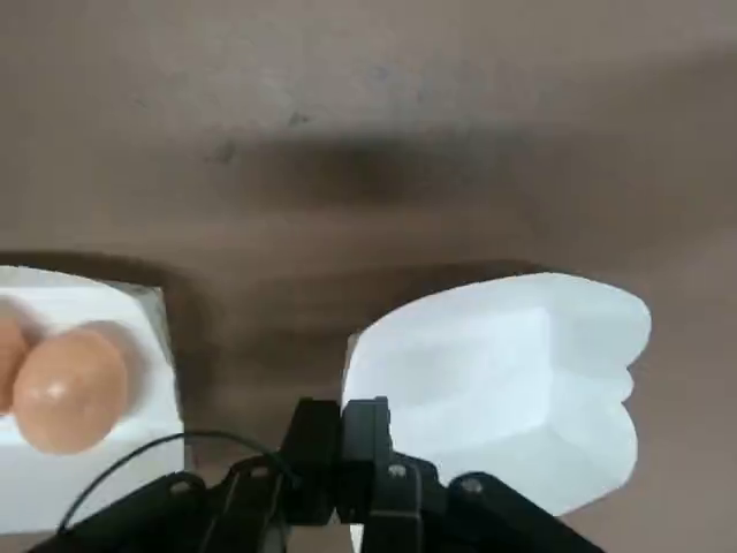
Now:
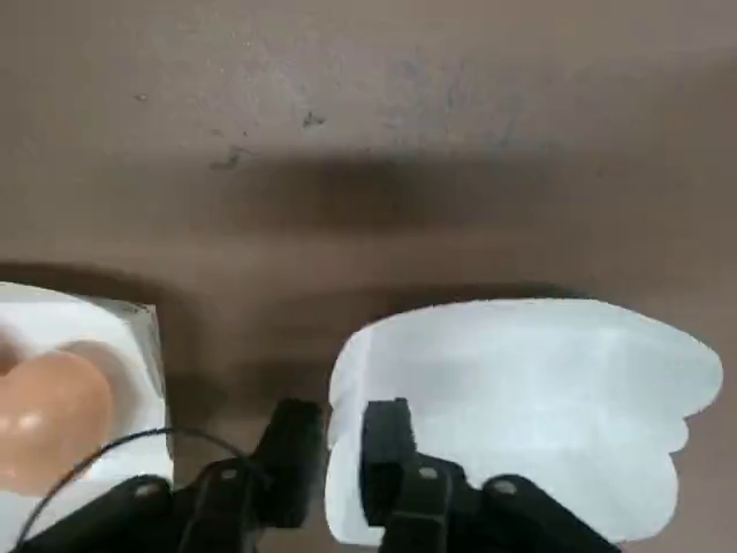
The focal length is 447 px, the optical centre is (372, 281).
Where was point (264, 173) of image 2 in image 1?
[255, 165]
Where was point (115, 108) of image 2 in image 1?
[117, 109]
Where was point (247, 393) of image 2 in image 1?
[246, 364]
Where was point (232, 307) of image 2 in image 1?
[230, 287]
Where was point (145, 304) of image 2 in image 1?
[152, 286]
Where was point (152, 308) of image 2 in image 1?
[159, 289]
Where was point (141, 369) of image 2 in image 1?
[150, 344]
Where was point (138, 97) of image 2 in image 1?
[138, 98]
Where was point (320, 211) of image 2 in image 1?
[307, 199]
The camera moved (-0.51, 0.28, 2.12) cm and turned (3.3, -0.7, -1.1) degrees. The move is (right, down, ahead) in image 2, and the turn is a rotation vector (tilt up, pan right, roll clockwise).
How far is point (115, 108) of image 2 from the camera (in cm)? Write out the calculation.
Match in image 1: (117, 109)
Lens distortion: small
Without the rotation = (117, 109) rotated by (-3.3, 0.7, 1.1) degrees = (132, 134)
Shift in y = 134 - 108 = 26 px
Pixels from centre = 134 - 281 = -147 px
Depth = (focal length · move down - pixels from centre · move ahead) / shift = (447 · 0.28 - (-147) · 2.12) / 26 = (125.16 - (-311.64)) / 26 = 436.8 / 26 = 16.8 cm
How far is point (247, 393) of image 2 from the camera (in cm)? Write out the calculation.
Match in image 1: (246, 364)
Lens distortion: small
Without the rotation = (246, 364) rotated by (-3.3, 0.7, 1.1) degrees = (249, 388)
Shift in y = 388 - 393 = -5 px, too small to triangulate
Estimated depth ≈ 20.3 cm
